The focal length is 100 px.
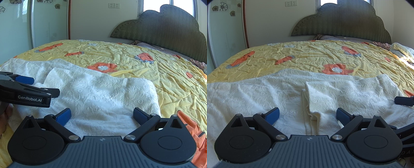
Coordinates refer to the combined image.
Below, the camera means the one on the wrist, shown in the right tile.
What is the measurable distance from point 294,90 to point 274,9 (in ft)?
4.97

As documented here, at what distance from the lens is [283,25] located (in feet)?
3.97

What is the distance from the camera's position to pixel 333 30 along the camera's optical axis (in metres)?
1.30

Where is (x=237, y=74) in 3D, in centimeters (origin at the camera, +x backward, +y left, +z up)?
(-27.6, 26.2, 4.5)

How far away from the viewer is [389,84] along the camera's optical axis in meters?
0.18

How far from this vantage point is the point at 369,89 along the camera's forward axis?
191 mm

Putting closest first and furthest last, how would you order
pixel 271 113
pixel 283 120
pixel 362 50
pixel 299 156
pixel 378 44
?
pixel 299 156, pixel 271 113, pixel 283 120, pixel 362 50, pixel 378 44

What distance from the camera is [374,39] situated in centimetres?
140.2

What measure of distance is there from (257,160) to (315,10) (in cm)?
161.7

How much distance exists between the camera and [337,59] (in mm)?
365

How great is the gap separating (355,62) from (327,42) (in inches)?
16.75

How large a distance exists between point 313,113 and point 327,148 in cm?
9.0

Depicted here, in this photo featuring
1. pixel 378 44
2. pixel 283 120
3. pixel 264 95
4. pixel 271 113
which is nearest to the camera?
pixel 271 113

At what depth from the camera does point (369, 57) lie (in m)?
0.43

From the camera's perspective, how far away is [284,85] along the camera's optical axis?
0.642 ft

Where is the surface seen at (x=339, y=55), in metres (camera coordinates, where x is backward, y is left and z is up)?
(-0.387, -0.129, 0.133)

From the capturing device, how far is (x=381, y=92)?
182 mm

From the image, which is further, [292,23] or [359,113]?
[292,23]

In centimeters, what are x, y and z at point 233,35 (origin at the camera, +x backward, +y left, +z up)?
(-84.1, 99.7, 68.4)

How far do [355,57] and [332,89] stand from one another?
29.9 centimetres

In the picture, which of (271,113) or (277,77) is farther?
(277,77)

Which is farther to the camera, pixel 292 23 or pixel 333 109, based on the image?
pixel 292 23
